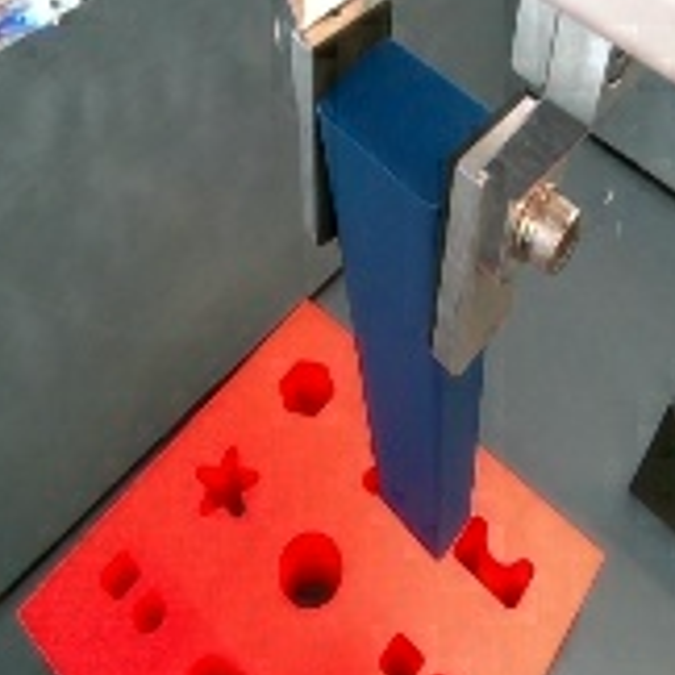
Question: Would point (168, 472) be more than 20 cm from the camera in this shot?
Answer: yes

Question: Let me know the depth of point (10, 272). (in cm) Reply in plain English.
Answer: Looking through the camera, point (10, 272) is about 40.5 cm away.

Question: please estimate depth for point (393, 464)
(in cm) Reply in plain English.
Answer: The depth at point (393, 464) is 22.6 cm.

Question: If you stretched a string from point (552, 514) straight to point (10, 272), how long would it be (cm)? Reply in plain English.
Answer: In the real scene, point (552, 514) and point (10, 272) are separated by 34.2 cm, point to point.

